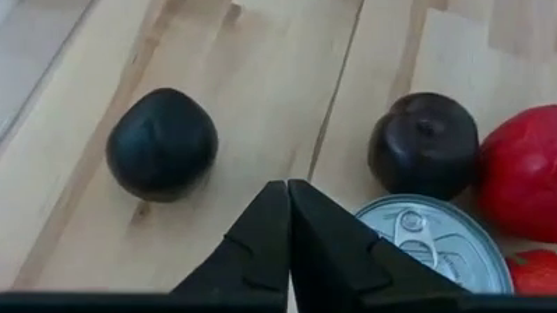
Input: Which image half, right or left, should the arm drop a lid in so it shares a side with the strawberry located at [552, 175]?
Output: right
Input: If the dark round fruit located at [161, 143] were stacked directly on top of the strawberry located at [552, 175], which way would the dark round fruit located at [161, 143] have to shift sideways in the image: left or right?
Output: right
Input: If I put my fingers on the left side of the dark plum, from the camera's view, are they between the dark plum and the dark round fruit located at [161, 143]?
Output: yes
Input: Which way should the camera pan to push the dark plum out of the frame as quickly as possible: right or left?
Output: left
